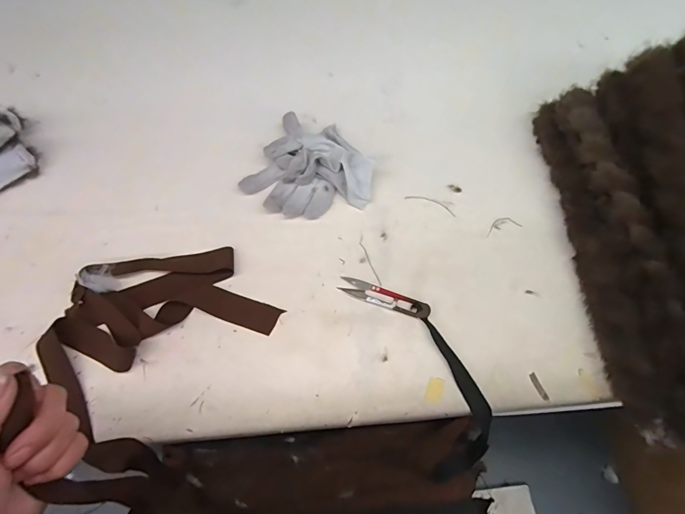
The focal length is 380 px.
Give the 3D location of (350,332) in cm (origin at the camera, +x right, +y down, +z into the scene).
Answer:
(0.8, 7.9, 39.6)

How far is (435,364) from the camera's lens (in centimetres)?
37.9

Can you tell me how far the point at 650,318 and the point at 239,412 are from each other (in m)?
0.402

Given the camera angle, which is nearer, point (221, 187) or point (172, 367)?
point (172, 367)

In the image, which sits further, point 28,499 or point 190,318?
point 190,318

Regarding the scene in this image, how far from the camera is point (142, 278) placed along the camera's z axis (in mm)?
422

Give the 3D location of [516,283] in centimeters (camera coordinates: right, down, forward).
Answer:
(19.6, 3.0, 42.4)

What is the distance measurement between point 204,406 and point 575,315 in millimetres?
395

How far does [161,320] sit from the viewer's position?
15.79 inches

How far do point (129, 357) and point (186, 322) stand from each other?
6.1 cm

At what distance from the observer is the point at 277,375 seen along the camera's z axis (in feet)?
1.224

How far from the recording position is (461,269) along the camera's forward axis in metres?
0.430

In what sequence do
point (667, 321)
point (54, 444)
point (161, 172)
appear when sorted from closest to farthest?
point (54, 444) < point (667, 321) < point (161, 172)

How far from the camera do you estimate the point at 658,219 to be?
14.90 inches

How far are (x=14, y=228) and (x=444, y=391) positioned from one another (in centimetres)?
53.3

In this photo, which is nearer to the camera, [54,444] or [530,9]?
[54,444]

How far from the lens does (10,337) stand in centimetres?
39.1

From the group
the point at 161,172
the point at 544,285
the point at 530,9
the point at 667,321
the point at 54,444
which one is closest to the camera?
the point at 54,444

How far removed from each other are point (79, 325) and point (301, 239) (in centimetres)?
24.8

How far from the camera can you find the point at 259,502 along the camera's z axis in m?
0.394

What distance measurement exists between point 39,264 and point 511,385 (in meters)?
0.534

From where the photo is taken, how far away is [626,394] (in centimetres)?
36.1

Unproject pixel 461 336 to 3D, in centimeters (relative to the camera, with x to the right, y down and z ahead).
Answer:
(12.4, 8.3, 39.3)
